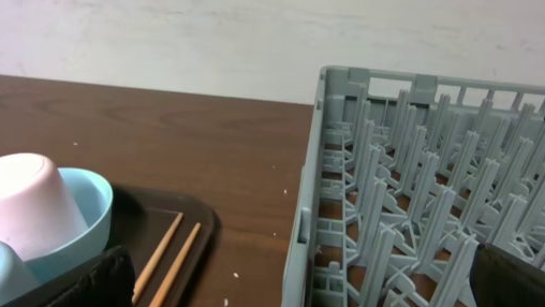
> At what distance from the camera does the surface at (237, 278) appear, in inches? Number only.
11.6
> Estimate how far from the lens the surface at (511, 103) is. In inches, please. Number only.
18.7
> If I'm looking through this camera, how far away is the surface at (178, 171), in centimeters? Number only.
42.7
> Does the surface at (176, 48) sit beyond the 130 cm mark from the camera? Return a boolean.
False
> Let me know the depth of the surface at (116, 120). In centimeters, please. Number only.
53.3
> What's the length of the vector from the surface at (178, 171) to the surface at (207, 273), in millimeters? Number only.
162
